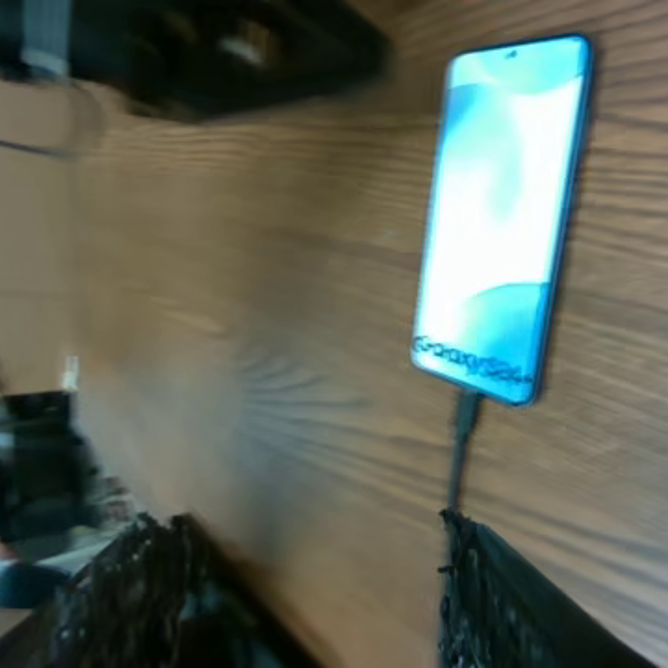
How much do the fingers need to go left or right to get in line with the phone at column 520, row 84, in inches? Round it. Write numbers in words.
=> Right by three inches.
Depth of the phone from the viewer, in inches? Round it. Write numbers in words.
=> Ten inches.
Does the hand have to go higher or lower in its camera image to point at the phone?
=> Up.
